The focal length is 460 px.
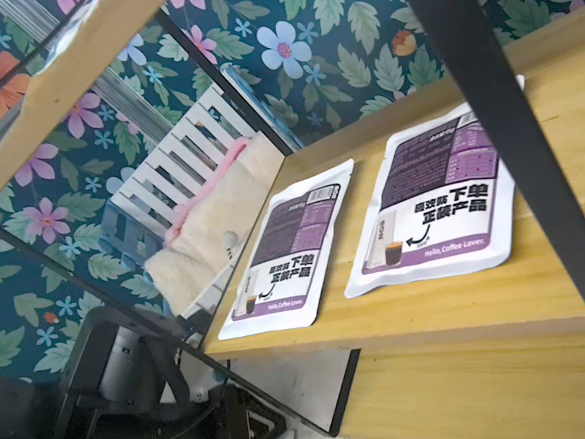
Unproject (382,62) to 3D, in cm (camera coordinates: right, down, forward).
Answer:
(13.7, -21.5, 68.6)

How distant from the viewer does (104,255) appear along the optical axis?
88.2cm

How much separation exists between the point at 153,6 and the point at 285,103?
69.2cm

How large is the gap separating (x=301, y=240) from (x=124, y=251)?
0.66 metres

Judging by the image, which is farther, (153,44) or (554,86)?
(153,44)

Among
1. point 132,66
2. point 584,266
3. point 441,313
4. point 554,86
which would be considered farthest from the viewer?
point 132,66

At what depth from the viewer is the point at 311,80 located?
0.76 metres

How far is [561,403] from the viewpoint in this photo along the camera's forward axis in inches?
11.64

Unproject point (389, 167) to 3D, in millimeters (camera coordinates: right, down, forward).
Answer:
(65, -31, 295)

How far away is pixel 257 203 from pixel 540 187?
0.56 metres

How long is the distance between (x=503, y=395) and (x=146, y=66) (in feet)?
2.61

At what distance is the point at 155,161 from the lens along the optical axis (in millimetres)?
790

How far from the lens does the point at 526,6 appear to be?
0.54 meters

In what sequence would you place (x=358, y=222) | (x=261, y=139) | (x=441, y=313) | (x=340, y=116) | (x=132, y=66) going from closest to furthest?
1. (x=441, y=313)
2. (x=358, y=222)
3. (x=261, y=139)
4. (x=340, y=116)
5. (x=132, y=66)

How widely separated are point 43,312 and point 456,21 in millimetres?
850

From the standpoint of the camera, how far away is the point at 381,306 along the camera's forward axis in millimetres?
231

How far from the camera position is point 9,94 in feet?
2.72

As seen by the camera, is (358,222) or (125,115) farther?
(125,115)

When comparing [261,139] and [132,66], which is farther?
[132,66]

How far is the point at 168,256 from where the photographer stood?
68.6 centimetres

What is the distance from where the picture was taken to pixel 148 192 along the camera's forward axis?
0.81 m

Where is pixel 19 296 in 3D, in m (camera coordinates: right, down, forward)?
(-0.434, 0.118, 0.784)

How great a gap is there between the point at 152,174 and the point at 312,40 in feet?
1.08
